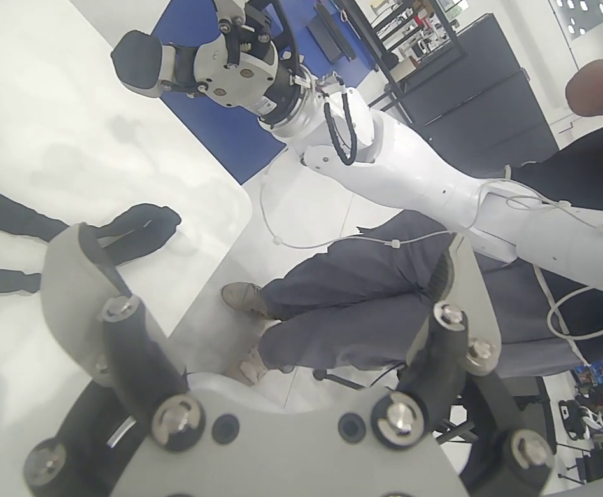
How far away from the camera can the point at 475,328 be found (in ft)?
0.292

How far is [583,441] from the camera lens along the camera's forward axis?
4.513 meters

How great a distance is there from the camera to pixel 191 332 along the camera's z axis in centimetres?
107.0

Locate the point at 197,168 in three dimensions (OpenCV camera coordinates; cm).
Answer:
(-18.3, -14.0, 52.0)

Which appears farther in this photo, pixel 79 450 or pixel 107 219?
pixel 107 219

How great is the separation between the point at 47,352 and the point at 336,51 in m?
0.829

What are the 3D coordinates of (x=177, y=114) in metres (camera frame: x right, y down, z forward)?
(-0.309, -0.332, 0.725)

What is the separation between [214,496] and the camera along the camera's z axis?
54mm

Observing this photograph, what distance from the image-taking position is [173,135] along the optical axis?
1.665 feet

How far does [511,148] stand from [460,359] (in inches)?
186.76

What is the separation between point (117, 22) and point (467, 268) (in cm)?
177.2

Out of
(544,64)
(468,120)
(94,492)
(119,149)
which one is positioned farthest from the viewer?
(544,64)

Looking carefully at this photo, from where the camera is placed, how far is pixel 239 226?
544mm

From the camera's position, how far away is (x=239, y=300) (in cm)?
117.7

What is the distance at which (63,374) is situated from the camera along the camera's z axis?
30.4 centimetres

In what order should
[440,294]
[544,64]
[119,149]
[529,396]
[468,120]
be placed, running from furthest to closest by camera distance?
1. [544,64]
2. [468,120]
3. [529,396]
4. [119,149]
5. [440,294]

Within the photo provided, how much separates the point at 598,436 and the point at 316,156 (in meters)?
6.735

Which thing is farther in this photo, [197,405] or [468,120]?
[468,120]

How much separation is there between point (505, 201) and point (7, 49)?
0.696m

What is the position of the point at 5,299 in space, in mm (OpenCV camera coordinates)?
(-292, 52, 287)

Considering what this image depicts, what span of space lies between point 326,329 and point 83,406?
2.356 feet

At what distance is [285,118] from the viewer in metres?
0.313

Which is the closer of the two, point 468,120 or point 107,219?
point 107,219
